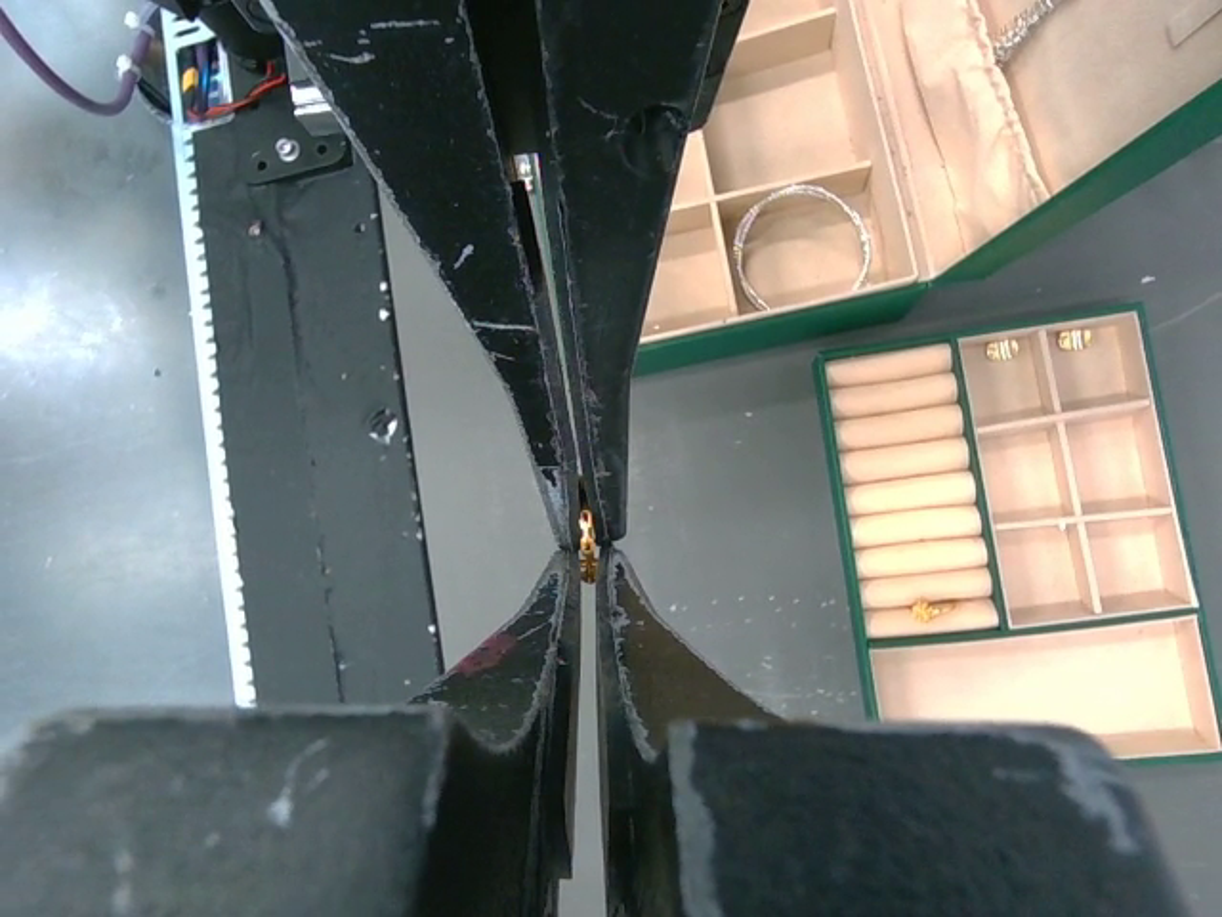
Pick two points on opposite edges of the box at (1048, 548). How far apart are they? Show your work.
Real span: about 15.7 cm
Edges: (846, 579), (1182, 528)
Apparent span = sqrt((1182 - 846)^2 + (579 - 528)^2) = 340 px
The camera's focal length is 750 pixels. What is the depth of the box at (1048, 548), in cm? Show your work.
Distance = focal length * real span / apparent span = 750 * 15.7 / 340 = 34.6 cm
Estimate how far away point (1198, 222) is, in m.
0.37
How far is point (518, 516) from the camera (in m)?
0.42
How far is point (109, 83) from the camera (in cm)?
48.5
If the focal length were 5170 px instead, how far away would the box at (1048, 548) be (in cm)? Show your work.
Distance = focal length * real span / apparent span = 5170 * 15.7 / 340 = 238.7 cm
